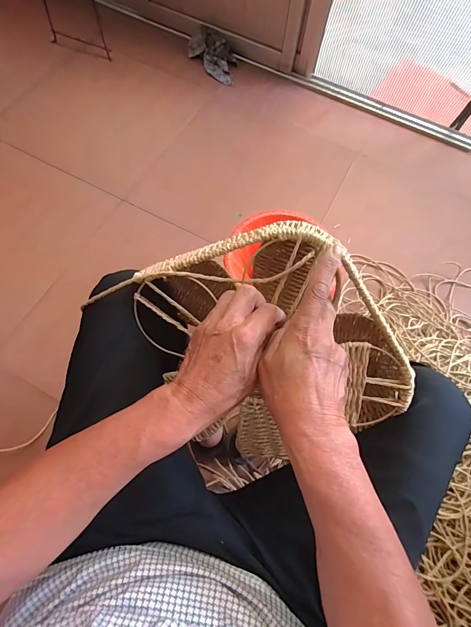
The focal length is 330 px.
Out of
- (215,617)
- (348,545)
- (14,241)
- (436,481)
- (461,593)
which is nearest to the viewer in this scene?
(348,545)

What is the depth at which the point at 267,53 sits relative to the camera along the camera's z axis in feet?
4.159

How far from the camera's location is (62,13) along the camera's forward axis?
1.241 meters

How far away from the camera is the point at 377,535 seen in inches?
10.79

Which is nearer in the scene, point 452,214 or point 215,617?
point 215,617

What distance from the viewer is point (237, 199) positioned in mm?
1098

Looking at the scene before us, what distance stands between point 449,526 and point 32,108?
175.0 cm

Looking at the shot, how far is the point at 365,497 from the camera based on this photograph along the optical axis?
0.915ft

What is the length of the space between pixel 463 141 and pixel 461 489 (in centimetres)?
114.9

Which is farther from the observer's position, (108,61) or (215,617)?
(108,61)

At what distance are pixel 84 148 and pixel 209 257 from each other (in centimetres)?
101.8

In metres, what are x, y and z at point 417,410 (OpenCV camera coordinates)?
(0.215, 0.114, 0.392)

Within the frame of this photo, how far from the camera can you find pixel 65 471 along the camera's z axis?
285mm

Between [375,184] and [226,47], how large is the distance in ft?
2.661

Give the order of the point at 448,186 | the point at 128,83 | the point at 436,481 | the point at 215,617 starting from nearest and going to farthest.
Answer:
the point at 215,617 < the point at 436,481 < the point at 448,186 < the point at 128,83

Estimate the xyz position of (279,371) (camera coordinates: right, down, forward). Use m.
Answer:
(0.041, 0.054, 0.311)

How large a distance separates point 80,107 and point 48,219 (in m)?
0.501

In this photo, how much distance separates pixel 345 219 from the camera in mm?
1069

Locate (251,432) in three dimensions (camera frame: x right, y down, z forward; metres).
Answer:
(0.022, 0.168, 0.465)

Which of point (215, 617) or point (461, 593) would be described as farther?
point (461, 593)

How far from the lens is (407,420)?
39.1 cm

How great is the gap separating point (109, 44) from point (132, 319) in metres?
1.462

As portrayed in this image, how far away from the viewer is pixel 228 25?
127.0 centimetres
